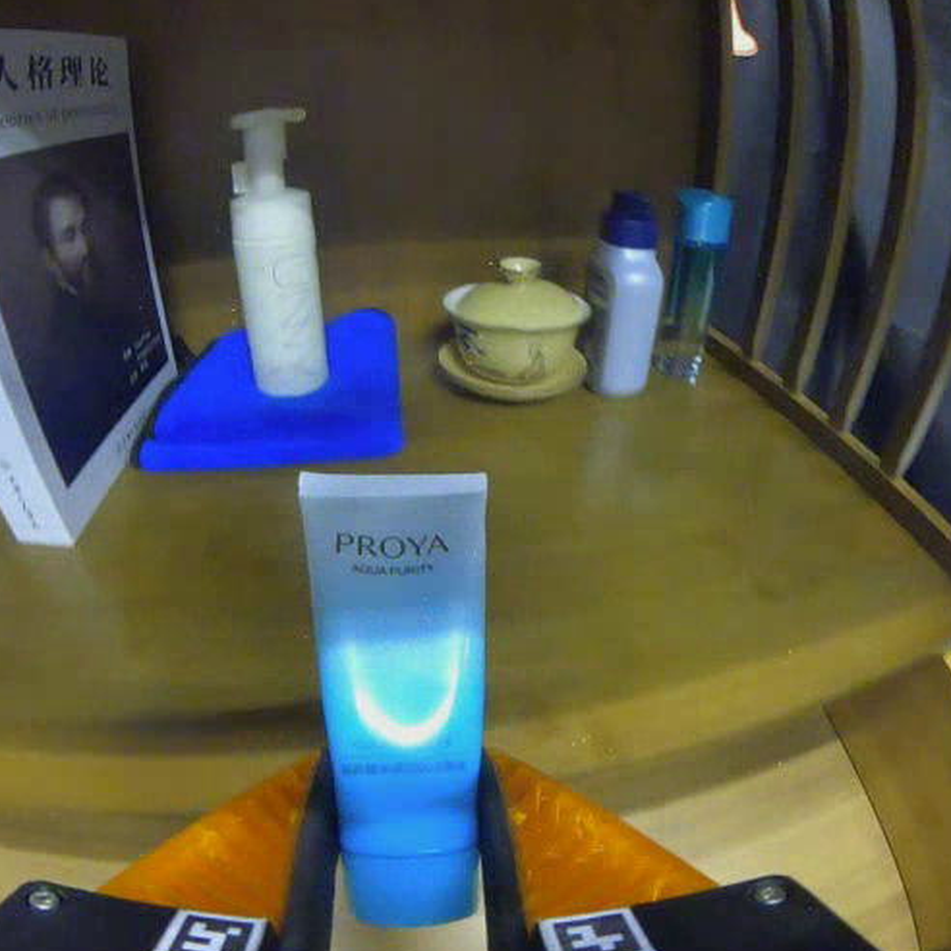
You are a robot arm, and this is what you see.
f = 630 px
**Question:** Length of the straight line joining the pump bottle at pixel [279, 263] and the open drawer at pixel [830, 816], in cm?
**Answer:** around 44.6 centimeters

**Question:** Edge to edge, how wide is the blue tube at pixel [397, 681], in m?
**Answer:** around 0.032 meters

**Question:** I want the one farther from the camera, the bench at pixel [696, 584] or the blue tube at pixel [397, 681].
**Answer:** the bench

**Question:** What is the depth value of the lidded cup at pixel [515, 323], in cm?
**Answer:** around 31.9 centimeters

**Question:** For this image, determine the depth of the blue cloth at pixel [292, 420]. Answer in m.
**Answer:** around 0.317 meters

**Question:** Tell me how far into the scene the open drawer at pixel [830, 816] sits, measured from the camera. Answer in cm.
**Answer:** around 23.9 centimeters

